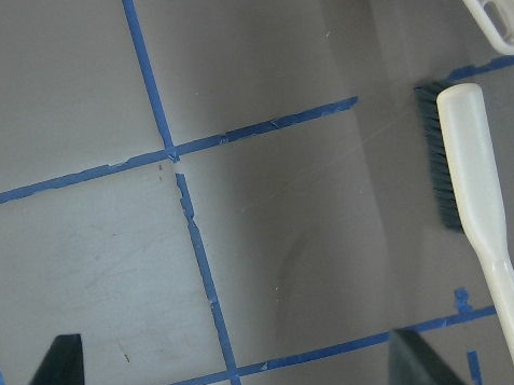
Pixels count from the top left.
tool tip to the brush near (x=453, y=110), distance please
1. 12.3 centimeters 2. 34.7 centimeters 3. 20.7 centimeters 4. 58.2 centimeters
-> 2. 34.7 centimeters
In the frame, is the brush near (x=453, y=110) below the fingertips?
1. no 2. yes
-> 1. no
